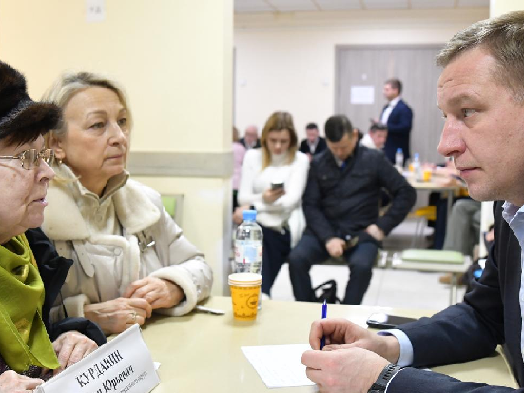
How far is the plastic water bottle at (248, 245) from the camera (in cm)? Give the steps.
Edges: (248, 209), (248, 273)
Real size ≈ 22.7 cm
Size in the image = 273 - 209 = 64 px
Focal length ≈ 670 px
Distance = focal length * real size / size in the image = 670 * 22.7 / 64 = 237.6 cm
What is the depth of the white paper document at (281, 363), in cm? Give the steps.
Edges: (241, 351), (309, 347)
Real size ≈ 15.5 cm
Size in the image = sqrt((309 - 241)^2 + (351 - 347)^2) = 68 px
Distance = focal length * real size / size in the image = 670 * 15.5 / 68 = 152.7 cm
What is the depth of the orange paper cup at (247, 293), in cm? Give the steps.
Edges: (245, 273), (245, 320)
Real size ≈ 13.6 cm
Size in the image = 320 - 273 = 47 px
Distance = focal length * real size / size in the image = 670 * 13.6 / 47 = 193.9 cm
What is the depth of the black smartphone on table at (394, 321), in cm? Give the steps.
Edges: (366, 321), (417, 320)
Real size ≈ 13.8 cm
Size in the image = sqrt((417 - 366)^2 + (321 - 320)^2) = 51 px
Distance = focal length * real size / size in the image = 670 * 13.8 / 51 = 181.3 cm
